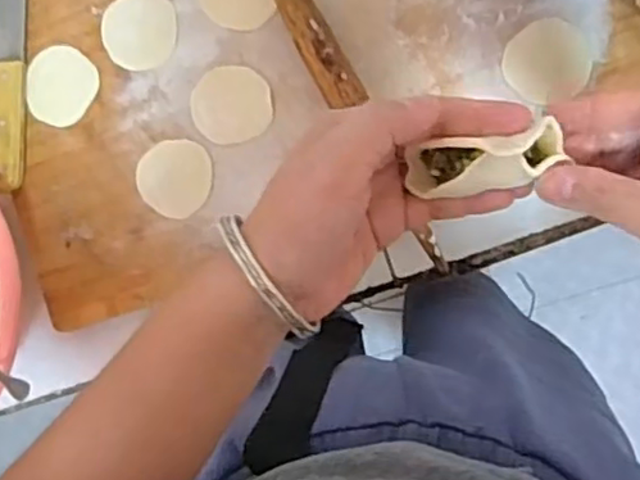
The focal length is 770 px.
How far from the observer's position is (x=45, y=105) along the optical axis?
65.7 centimetres

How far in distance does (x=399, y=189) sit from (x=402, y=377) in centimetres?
17.4

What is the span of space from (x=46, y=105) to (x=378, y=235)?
420 millimetres

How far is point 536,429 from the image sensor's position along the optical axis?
45.6 cm

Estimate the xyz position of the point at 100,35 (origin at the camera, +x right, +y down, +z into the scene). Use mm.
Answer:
(-189, -176, 656)

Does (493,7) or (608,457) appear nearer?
(608,457)

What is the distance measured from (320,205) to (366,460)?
170 mm

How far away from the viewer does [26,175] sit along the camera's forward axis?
659mm

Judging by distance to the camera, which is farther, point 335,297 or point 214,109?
point 214,109

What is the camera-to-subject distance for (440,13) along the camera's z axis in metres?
0.62

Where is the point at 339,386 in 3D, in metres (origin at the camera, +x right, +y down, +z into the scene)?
(0.012, 0.092, 0.482)

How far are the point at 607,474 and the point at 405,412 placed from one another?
0.408 ft

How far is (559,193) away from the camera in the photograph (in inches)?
12.69

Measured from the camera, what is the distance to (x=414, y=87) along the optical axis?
24.82 inches

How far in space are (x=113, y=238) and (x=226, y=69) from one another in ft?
0.57

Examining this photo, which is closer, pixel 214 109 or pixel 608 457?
pixel 608 457

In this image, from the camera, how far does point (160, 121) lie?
0.65 m

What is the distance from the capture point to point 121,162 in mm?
656

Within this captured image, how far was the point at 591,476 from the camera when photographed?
1.475ft

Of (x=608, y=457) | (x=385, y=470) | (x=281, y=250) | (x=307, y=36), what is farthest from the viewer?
(x=307, y=36)

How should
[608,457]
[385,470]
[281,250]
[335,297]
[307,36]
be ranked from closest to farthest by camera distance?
1. [281,250]
2. [335,297]
3. [385,470]
4. [608,457]
5. [307,36]

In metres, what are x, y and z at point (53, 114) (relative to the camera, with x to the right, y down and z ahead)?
(-0.231, -0.108, 0.655)

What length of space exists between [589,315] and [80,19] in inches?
38.65
